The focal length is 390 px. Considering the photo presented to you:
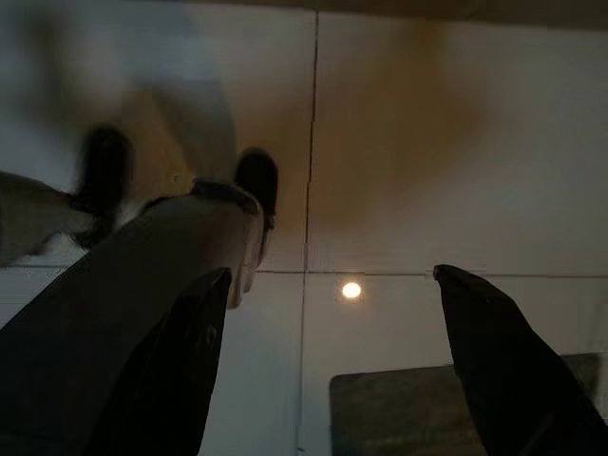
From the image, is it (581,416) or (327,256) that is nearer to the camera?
(581,416)

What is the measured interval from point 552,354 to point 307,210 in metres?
0.552

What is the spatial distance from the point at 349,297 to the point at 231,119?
0.358 m

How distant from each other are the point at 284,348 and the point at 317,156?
34.6 centimetres

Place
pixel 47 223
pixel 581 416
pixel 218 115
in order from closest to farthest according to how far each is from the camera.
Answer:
pixel 581 416, pixel 47 223, pixel 218 115

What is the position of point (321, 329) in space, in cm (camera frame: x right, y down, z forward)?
(3.2, 19.6, 68.6)

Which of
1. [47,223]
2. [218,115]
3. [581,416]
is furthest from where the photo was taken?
[218,115]

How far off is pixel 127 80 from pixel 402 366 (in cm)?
66.6

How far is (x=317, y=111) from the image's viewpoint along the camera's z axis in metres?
0.584

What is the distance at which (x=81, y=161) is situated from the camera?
572 mm

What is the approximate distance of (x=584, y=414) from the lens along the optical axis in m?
0.065

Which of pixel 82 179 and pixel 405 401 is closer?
pixel 82 179

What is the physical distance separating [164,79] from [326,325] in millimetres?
477

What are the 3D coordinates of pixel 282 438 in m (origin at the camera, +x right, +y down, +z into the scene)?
(-0.040, 0.421, 0.733)

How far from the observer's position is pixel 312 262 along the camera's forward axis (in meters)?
0.648

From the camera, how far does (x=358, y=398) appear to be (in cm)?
73.1

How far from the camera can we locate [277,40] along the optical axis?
1.799ft

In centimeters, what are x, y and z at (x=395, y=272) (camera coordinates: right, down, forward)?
(16.0, 9.1, 66.9)

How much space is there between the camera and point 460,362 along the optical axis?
95mm

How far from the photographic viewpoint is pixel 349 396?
0.728m

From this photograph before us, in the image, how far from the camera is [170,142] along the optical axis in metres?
0.574

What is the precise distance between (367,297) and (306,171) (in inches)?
9.88
